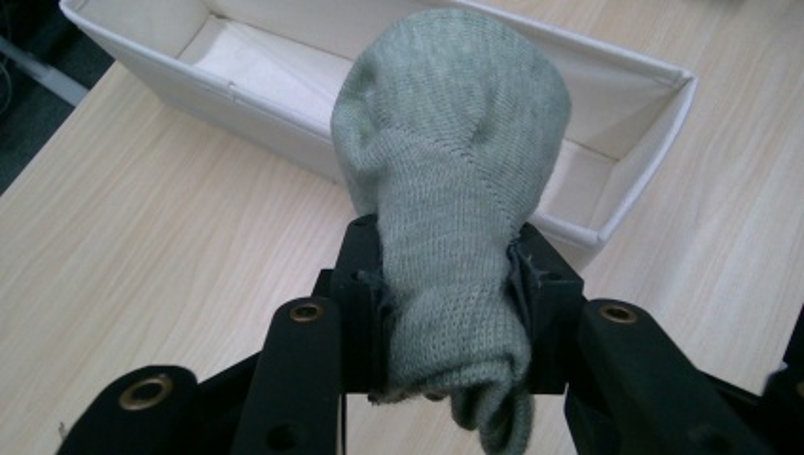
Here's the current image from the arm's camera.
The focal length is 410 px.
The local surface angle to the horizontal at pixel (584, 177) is 4°.
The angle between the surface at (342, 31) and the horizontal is 88°.
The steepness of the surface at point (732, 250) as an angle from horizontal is 0°.
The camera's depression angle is 69°.
